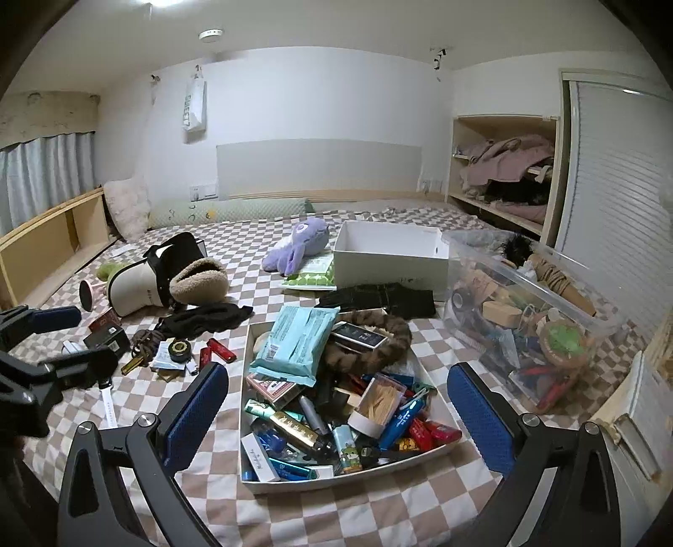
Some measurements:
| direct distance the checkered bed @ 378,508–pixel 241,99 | 63.2 in |
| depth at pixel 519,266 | 17.7 in |
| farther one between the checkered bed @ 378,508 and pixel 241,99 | pixel 241,99 |
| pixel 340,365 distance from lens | 13.9 in |
